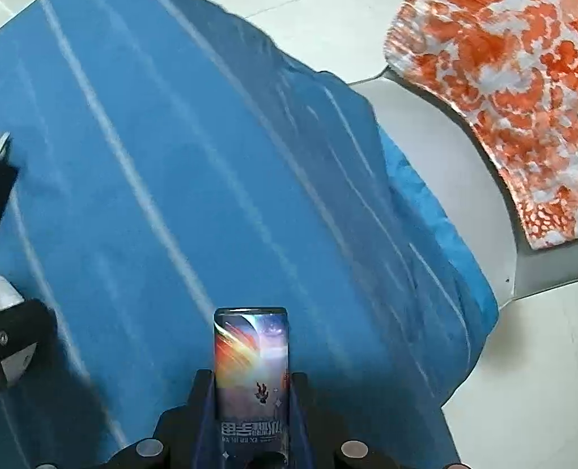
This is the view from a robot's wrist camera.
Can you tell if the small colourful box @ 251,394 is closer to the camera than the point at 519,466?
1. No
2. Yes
2
